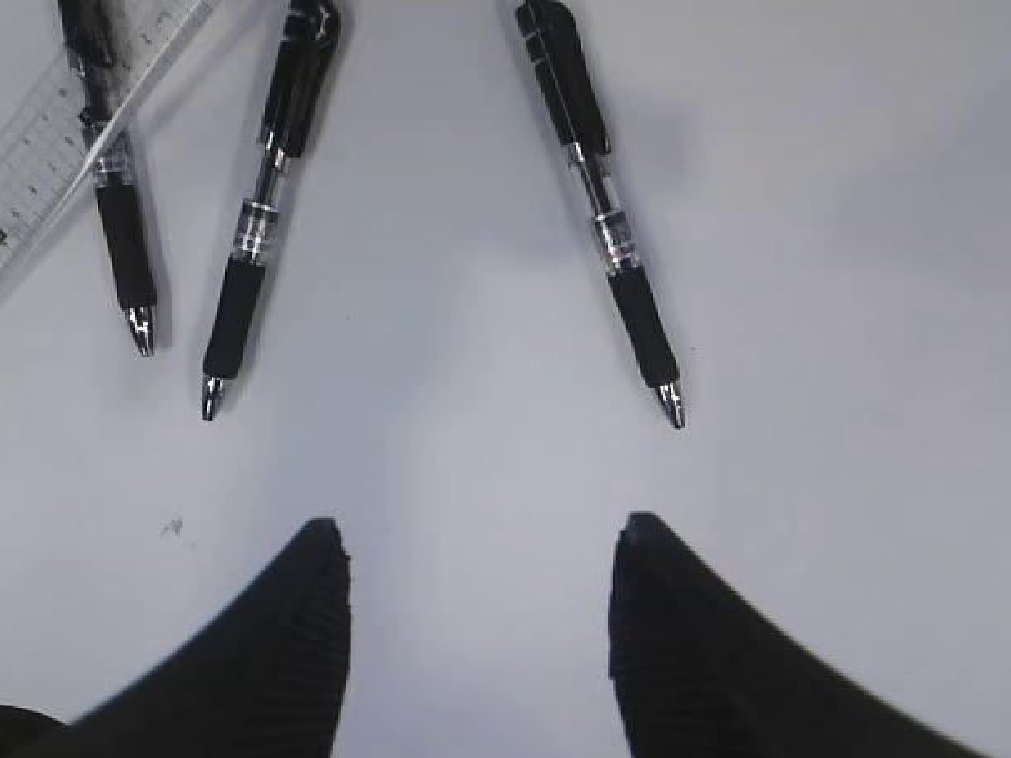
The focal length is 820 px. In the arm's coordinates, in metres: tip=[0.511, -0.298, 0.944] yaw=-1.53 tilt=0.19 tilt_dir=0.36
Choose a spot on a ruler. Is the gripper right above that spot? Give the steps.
Ruler: pixel (35, 165)
Where the gripper would land: (491, 332)
Offset right in the picture ≈ -0.143 m
Offset up in the picture ≈ 0.051 m
Picture right, in the arm's axes = (cos(yaw), sin(yaw)) = (cos(-1.53), sin(-1.53)) = (0.041, -0.999)
Picture up, in the arm's axes = (-sin(yaw), cos(yaw)) = (0.999, 0.041)
Move = offset right × picture right + offset up × picture up = -0.143 × (0.041, -0.999) + 0.051 × (0.999, 0.041) = (0.045, 0.145) m
Goal = tip + move = (0.511, -0.298) + (0.045, 0.145) = (0.556, -0.153) m
Length of the move = √(0.045² + 0.145²) = 0.152 m
Lined up (within 0.02 m)? 0.152 ≥ 0.02, so no
